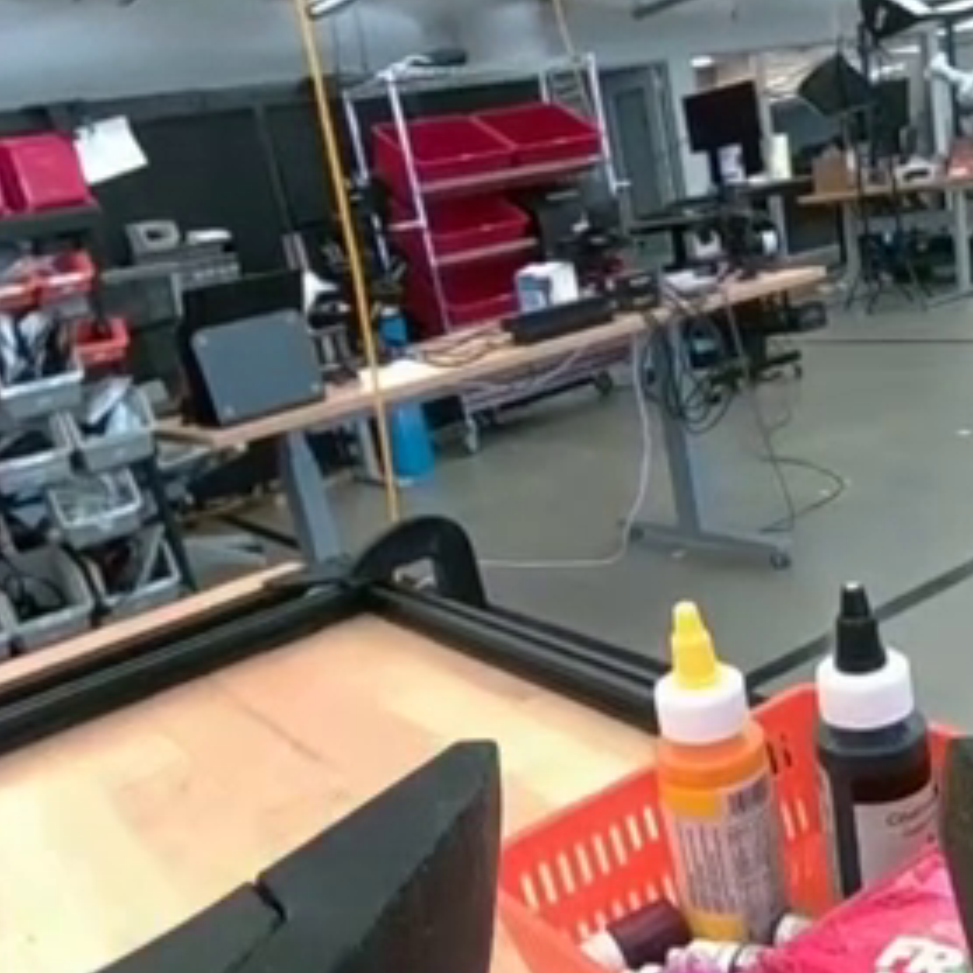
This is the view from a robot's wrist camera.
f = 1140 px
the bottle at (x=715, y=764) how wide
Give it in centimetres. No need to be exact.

3 cm

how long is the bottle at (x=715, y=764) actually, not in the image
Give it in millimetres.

108 mm

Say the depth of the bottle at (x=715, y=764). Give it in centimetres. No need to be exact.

34 cm

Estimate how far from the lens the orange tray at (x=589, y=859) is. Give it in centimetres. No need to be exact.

37 cm

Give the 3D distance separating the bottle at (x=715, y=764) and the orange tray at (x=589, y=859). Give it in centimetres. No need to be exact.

6 cm

